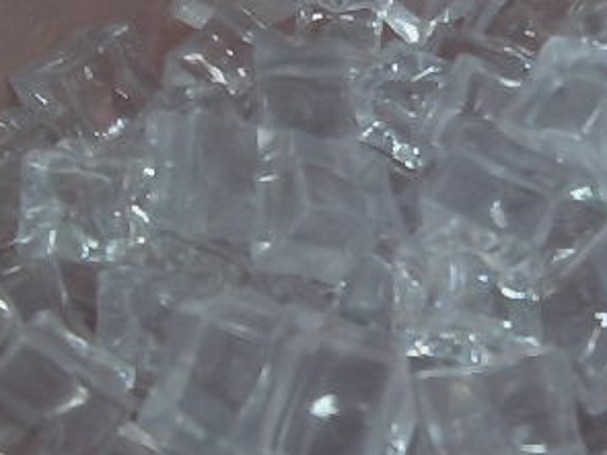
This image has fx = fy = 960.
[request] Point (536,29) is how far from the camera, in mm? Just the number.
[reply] 215
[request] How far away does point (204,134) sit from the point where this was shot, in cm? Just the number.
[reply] 17.8
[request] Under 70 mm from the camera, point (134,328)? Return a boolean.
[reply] False
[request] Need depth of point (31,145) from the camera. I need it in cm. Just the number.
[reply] 19.9
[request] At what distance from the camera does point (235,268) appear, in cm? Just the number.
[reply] 17.7
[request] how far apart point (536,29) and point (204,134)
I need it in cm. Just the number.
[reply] 8.5
